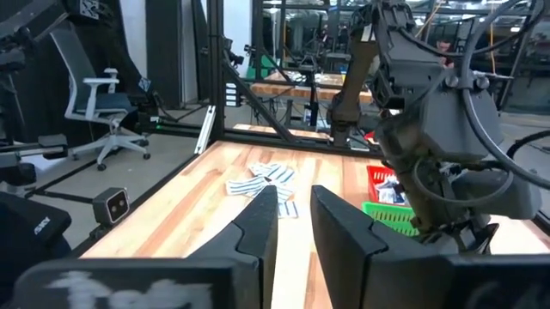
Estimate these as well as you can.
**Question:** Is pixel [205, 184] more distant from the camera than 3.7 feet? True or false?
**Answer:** false

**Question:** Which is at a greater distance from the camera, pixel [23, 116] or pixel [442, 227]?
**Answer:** pixel [23, 116]

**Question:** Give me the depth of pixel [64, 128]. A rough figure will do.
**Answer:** about 8 feet

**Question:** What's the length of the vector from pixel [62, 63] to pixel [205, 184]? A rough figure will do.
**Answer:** about 8 feet

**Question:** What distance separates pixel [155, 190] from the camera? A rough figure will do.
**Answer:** about 2 feet

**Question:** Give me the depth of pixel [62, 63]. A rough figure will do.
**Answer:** about 8 feet

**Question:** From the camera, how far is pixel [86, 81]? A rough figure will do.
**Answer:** about 7 feet

